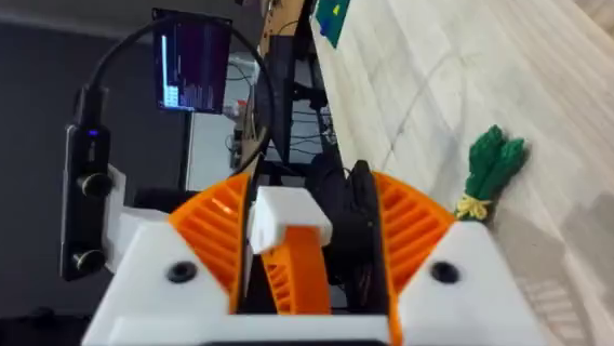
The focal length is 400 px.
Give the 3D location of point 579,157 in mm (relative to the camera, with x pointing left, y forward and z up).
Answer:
(-166, 242, 10)

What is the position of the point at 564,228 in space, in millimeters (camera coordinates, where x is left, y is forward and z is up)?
(-161, 249, -35)

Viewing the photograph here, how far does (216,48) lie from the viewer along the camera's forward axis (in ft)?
6.38

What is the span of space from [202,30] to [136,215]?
5.989ft

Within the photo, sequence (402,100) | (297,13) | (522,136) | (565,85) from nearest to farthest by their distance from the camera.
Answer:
(565,85) < (522,136) < (402,100) < (297,13)

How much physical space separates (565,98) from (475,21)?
0.12 m

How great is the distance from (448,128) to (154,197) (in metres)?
0.27

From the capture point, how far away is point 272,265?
222 millimetres

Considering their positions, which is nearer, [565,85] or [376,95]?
[565,85]

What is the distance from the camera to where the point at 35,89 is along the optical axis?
2148 mm

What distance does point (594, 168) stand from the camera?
9.16 inches

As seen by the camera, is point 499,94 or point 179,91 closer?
point 499,94

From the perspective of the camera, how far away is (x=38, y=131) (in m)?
2.06

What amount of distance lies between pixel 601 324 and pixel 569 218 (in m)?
0.06

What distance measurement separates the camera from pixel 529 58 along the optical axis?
0.28 m

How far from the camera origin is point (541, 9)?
0.903 ft

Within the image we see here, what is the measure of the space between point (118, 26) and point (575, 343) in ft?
9.20

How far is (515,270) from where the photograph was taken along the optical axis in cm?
28.3

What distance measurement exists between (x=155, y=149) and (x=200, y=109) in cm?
44.9

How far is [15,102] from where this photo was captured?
6.842 feet

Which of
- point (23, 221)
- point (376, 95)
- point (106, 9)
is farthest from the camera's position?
point (106, 9)

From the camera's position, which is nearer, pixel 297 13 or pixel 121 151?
pixel 297 13

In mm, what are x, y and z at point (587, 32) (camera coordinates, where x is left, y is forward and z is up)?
(-172, 242, 86)
